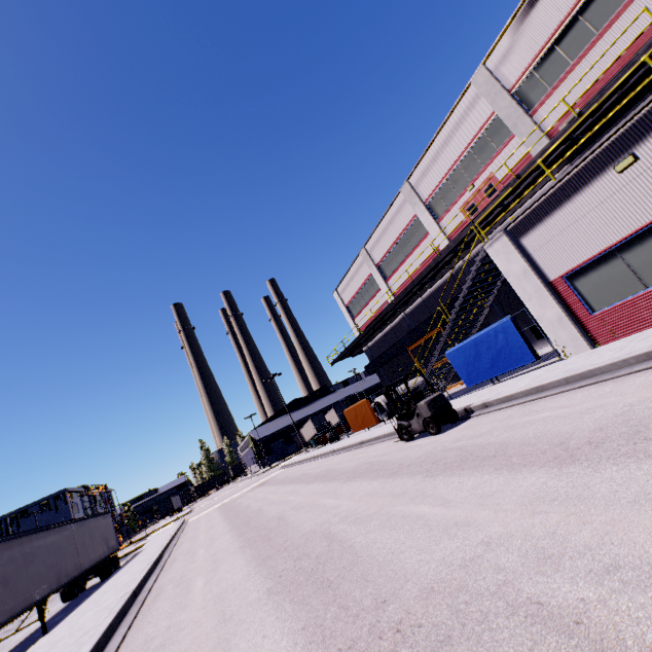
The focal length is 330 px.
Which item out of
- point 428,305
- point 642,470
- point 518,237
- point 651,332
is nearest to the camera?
point 642,470

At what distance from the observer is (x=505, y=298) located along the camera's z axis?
70.0 feet

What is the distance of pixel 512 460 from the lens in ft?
18.4

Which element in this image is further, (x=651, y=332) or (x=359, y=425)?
(x=359, y=425)

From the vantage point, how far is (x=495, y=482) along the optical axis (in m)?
5.08

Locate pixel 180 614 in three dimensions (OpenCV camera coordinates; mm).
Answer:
(-2900, 5758, 6547)

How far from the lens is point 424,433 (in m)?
12.7

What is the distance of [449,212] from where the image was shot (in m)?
22.9

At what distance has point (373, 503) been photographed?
7.22m

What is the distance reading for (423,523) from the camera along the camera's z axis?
16.2 ft

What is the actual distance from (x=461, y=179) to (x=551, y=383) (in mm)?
17196

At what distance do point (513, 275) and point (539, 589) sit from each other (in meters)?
11.4

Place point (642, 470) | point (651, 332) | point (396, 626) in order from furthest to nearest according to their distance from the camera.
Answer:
point (651, 332) > point (642, 470) > point (396, 626)

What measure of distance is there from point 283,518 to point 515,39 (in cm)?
2422

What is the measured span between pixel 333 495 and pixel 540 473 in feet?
22.7

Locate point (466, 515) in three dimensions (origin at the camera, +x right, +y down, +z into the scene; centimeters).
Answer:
(193, 260, 451)

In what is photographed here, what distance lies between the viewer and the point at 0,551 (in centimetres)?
1203

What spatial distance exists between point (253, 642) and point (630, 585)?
163 inches

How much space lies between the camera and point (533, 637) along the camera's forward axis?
230 cm

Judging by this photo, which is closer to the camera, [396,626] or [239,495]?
[396,626]

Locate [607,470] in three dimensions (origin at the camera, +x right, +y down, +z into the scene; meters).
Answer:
(3.29, 1.69, 3.85)

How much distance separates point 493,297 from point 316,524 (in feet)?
45.0
